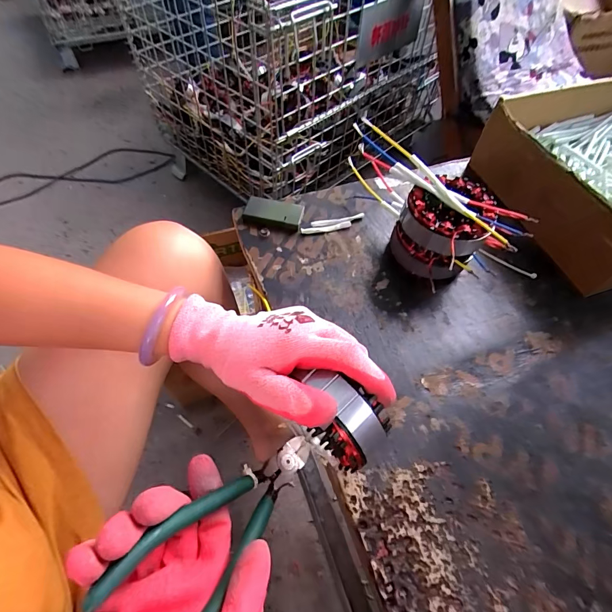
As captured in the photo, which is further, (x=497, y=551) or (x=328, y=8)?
(x=328, y=8)

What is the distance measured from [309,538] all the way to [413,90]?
4.140 ft

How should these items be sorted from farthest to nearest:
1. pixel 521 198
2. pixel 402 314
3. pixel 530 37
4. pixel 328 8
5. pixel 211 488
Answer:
pixel 530 37, pixel 328 8, pixel 521 198, pixel 402 314, pixel 211 488

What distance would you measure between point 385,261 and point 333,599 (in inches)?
26.12

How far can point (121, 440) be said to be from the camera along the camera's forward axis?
381 millimetres

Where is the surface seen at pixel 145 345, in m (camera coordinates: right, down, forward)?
(-0.126, 0.031, 0.282)

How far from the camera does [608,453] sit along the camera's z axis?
31.0cm

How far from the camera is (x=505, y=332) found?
36.8 centimetres

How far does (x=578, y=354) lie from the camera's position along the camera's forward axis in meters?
0.36

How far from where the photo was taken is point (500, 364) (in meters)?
0.35

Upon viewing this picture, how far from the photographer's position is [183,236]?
404 mm

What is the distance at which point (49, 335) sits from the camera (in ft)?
0.95

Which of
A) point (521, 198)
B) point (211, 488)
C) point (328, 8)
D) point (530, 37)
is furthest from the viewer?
point (530, 37)

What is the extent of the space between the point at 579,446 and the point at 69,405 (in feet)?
1.55

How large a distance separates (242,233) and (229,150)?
0.72 meters

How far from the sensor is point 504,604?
0.825 feet

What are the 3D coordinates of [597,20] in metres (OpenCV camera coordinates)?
(0.827, -0.811, 1.025)

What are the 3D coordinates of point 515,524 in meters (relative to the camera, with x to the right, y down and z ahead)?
(0.161, 0.168, 0.279)

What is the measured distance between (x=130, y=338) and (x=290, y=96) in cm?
87.8

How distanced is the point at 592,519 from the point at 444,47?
1.06 m

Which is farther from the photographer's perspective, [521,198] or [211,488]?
[521,198]

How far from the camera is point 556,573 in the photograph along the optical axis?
264 millimetres
